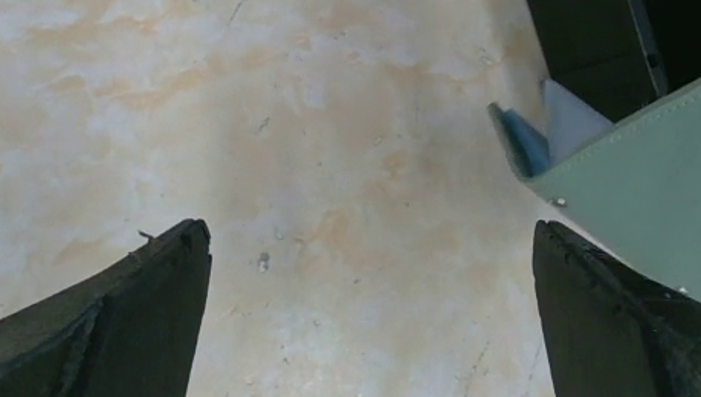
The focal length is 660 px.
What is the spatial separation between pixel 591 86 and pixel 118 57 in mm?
246

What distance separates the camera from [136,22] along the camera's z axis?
293 millimetres

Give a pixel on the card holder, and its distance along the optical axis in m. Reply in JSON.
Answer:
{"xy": [689, 190], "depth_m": 0.230}

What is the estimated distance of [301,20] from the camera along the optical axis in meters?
0.33

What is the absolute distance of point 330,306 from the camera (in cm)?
32.5

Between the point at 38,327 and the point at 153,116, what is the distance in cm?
21.8

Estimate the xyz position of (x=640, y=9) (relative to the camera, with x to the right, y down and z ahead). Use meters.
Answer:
(0.145, -0.094, 0.319)

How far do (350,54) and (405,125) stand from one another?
4.8 cm

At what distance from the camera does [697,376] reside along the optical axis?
2.96 inches

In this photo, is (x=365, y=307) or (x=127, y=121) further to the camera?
(x=365, y=307)

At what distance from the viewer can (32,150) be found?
273 mm

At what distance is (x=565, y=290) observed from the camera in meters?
0.12

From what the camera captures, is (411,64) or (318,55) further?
(411,64)

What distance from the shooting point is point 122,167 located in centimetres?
28.7

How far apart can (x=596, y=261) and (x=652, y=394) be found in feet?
0.10

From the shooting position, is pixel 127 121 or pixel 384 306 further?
pixel 384 306

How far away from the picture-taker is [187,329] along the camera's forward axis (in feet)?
0.43

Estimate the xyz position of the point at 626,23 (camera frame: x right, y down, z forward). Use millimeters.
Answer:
(140, -88, 323)
